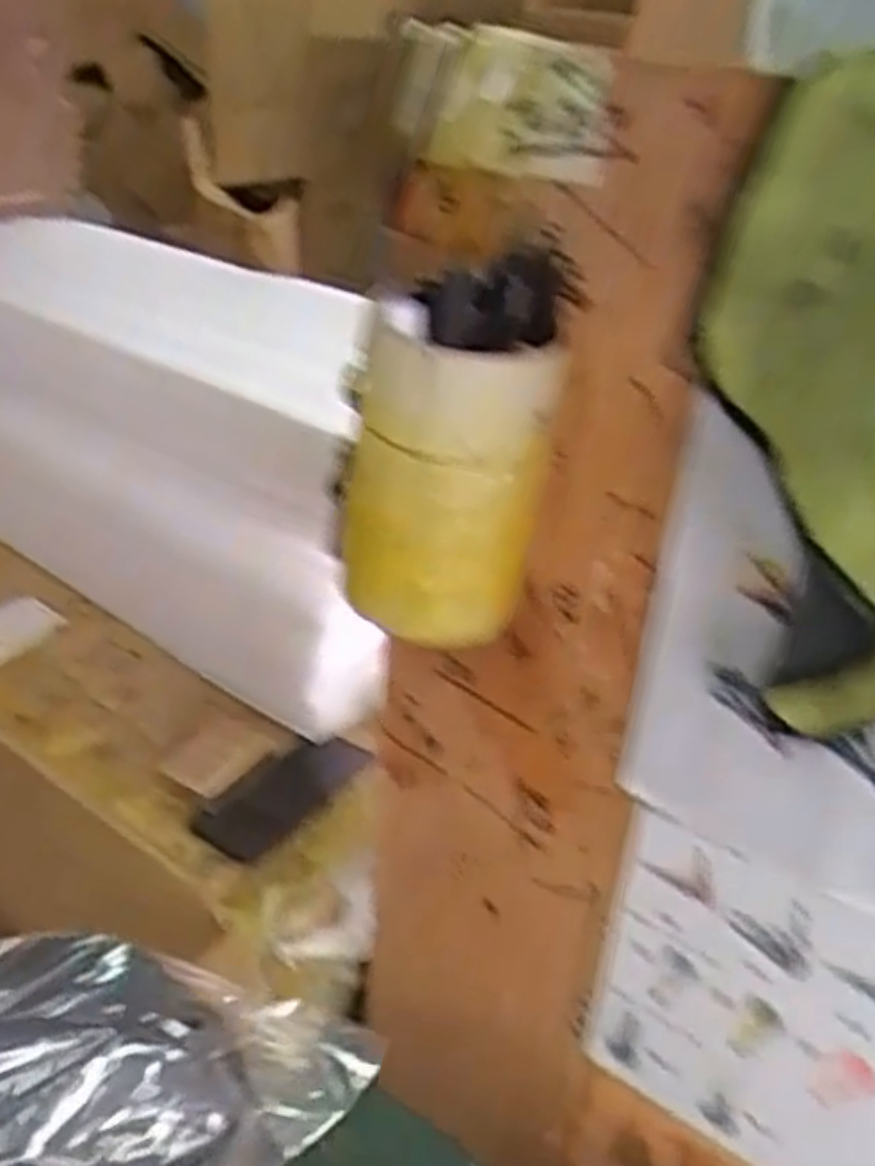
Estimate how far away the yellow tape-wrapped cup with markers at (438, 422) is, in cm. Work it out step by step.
Opposite edges: (518, 245), (451, 648)
Actual size ≈ 17.4 cm
Size in the image = √((518 − 451)² + (648 − 245)²) = 409 px
Focal length ≈ 1080 px
Distance = focal length × actual size / size in the image = 1080 × 17.4 / 409 = 45.9 cm
